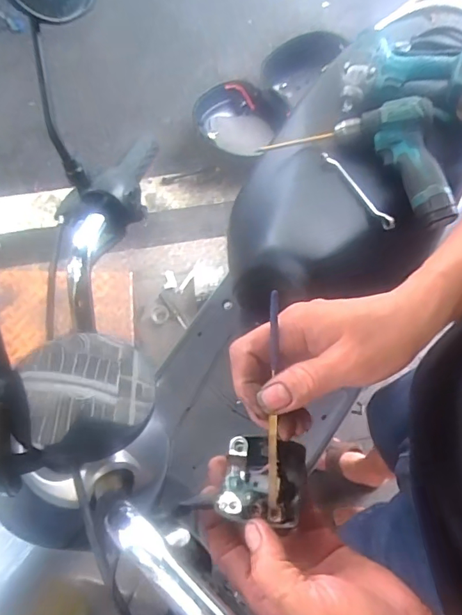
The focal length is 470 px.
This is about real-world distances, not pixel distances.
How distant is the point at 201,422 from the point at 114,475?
64.2 cm

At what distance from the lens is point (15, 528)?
15.05 inches

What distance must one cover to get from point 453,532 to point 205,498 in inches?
6.44

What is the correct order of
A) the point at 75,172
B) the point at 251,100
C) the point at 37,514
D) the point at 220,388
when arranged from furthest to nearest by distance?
the point at 251,100, the point at 220,388, the point at 75,172, the point at 37,514

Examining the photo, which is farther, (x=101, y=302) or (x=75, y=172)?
(x=101, y=302)

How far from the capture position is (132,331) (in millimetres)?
1387

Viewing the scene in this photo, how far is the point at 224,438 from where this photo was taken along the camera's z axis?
1024mm

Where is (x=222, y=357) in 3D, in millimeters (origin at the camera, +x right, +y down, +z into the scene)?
(-20, 115, 1082)

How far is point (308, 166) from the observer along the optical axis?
0.75 meters

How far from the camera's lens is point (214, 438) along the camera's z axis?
40.13 inches

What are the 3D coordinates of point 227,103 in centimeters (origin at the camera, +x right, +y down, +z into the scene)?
(-1.2, -69.8, 161.6)

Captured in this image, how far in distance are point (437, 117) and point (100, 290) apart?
1003 mm

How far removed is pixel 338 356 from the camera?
286mm

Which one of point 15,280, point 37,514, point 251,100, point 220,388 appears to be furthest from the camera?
point 251,100

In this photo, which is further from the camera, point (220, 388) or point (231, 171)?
point (231, 171)

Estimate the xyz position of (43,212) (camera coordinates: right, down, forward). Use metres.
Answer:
(-0.624, -0.317, 1.576)

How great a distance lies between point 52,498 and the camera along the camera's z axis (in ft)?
1.31

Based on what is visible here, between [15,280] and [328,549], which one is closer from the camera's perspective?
[328,549]

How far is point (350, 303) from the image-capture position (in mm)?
310

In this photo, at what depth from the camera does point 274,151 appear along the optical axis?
758 mm

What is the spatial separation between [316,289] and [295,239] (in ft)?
0.27

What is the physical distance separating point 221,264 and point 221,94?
62.8 cm

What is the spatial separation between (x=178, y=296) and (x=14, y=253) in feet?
1.96
